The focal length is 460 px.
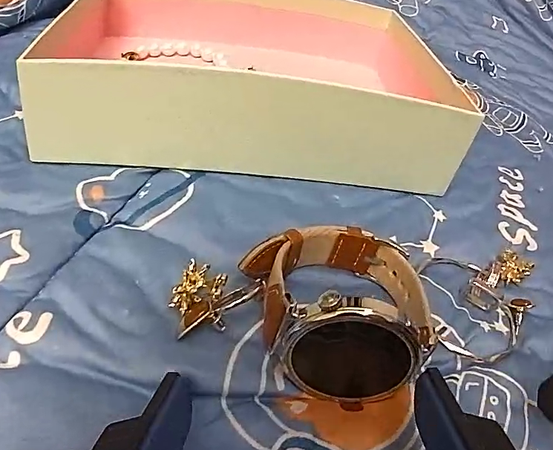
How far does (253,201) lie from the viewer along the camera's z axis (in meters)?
0.184

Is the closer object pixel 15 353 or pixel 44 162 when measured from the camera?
pixel 15 353

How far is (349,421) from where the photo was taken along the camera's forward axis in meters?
0.119

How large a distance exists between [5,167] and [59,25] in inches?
2.88

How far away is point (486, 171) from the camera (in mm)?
243

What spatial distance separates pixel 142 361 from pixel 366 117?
0.415ft

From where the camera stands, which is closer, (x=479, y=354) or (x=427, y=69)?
(x=479, y=354)

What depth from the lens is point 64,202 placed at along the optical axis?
0.533 ft

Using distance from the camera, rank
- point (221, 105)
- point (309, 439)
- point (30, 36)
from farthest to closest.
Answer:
point (30, 36)
point (221, 105)
point (309, 439)

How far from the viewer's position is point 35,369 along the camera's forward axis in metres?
0.112

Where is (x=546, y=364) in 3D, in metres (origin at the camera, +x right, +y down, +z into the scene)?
(0.104, 0.053, 0.147)

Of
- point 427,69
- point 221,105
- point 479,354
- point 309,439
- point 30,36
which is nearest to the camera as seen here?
point 309,439

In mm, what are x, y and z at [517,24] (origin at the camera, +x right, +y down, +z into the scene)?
(277, -241, 444)

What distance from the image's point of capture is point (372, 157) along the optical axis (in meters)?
0.197

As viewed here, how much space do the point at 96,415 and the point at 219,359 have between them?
0.131ft

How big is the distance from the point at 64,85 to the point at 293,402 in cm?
14.1

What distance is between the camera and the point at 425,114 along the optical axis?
0.182 metres

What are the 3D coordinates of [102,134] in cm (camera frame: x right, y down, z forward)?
(-7.2, -3.8, 17.6)

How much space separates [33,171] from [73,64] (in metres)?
0.048

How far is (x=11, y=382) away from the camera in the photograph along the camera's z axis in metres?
0.106

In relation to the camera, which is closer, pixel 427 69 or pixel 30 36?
pixel 427 69

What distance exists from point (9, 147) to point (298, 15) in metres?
0.203

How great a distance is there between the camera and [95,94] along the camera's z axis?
0.536 ft
